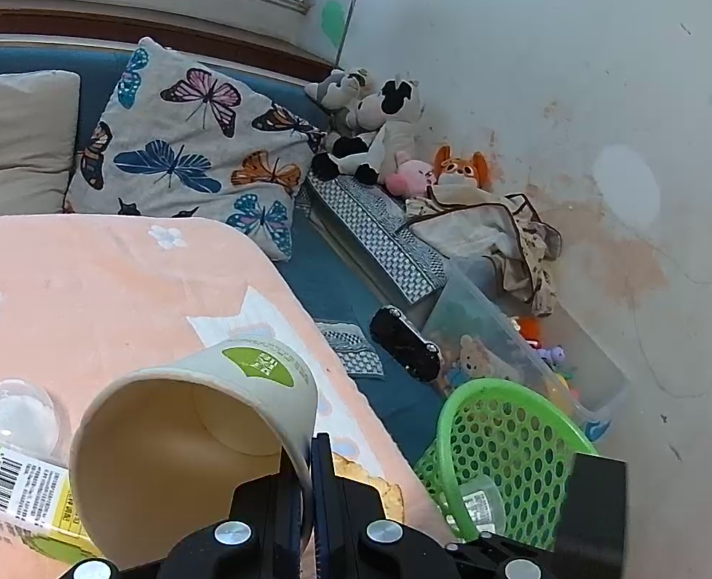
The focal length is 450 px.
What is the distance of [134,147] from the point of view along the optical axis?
0.907 meters

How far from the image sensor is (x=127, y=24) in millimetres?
1043

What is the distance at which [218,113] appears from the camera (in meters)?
1.017

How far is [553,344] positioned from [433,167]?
1.854ft

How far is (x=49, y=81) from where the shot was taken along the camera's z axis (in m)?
0.765

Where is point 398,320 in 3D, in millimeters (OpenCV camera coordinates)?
(92, 65, 962)

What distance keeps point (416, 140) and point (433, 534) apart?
1.189 metres

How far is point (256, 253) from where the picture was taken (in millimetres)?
496

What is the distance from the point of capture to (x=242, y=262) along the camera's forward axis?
46.9cm

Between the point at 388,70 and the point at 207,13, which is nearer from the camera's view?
the point at 388,70

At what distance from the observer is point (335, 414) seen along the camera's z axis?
36.1 cm

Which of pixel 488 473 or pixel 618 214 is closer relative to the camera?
pixel 488 473

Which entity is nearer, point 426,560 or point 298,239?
point 426,560

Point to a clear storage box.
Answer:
(504, 333)

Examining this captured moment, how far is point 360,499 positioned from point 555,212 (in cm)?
108.4

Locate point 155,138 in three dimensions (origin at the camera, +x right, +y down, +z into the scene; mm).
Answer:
(-453, -362, 929)

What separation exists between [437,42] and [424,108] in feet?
0.749

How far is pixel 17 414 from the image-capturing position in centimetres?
22.0

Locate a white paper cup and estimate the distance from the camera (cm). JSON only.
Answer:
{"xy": [184, 443], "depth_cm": 14.3}
